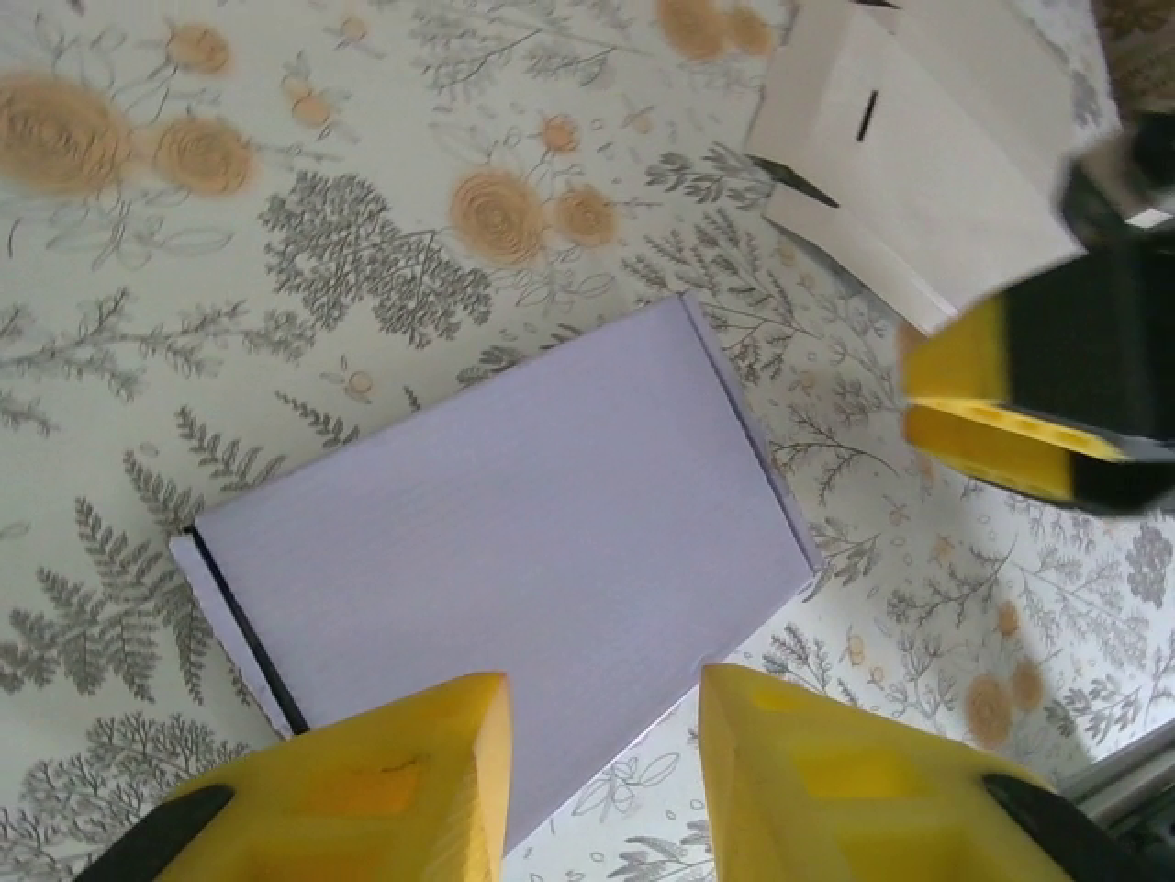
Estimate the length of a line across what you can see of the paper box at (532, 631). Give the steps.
Physical size ≈ 13.0 cm
Edges: (428, 410), (598, 771)
Size in pixels = √((598 − 428)² + (771 − 410)²) = 399 px
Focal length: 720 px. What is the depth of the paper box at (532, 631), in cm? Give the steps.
Depth = focal length × physical size / size in pixels = 720 × 13.0 / 399 = 23.5 cm
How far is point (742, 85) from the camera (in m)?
0.380
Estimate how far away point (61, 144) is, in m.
0.219
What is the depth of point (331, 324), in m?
0.250
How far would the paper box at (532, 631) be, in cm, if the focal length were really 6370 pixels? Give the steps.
Depth = focal length × physical size / size in pixels = 6370 × 13.0 / 399 = 207.5 cm
